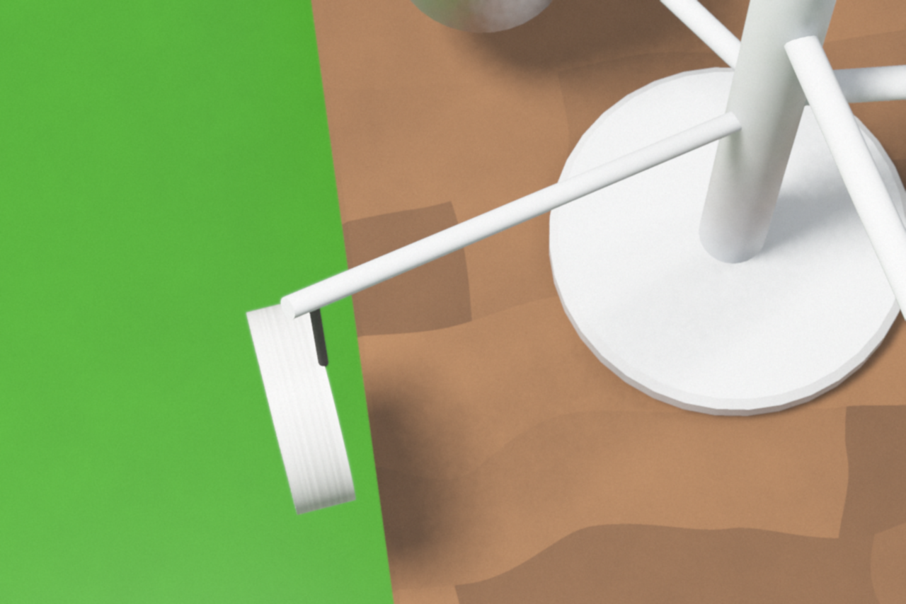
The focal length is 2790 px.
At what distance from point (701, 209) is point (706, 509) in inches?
4.23

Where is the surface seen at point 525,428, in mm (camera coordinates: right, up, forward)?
(26, -45, 983)

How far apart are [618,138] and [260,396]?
2.598ft

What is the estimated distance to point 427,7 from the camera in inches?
37.18

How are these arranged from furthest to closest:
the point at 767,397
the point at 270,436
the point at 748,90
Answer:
the point at 270,436 > the point at 767,397 > the point at 748,90

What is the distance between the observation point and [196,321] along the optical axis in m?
1.780

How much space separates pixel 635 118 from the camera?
3.298 ft

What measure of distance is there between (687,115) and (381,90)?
0.113 meters

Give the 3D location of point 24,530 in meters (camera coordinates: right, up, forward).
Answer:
(-0.267, -0.142, 1.737)

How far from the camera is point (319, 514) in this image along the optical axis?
1739 mm

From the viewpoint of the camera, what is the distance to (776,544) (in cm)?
96.9

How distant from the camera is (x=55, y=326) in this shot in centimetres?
178.0

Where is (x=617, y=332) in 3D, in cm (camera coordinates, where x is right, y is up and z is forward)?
(5.8, -1.1, 97.9)

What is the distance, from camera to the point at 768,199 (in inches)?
36.68

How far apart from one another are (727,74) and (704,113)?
18 mm

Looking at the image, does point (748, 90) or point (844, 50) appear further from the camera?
point (844, 50)

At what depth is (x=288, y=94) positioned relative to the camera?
1830mm

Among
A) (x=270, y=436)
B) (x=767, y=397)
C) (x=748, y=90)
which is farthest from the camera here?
(x=270, y=436)

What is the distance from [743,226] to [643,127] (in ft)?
0.234

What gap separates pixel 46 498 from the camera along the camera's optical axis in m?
1.744

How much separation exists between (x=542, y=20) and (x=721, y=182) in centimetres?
13.7

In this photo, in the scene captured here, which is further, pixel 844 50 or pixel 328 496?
pixel 844 50
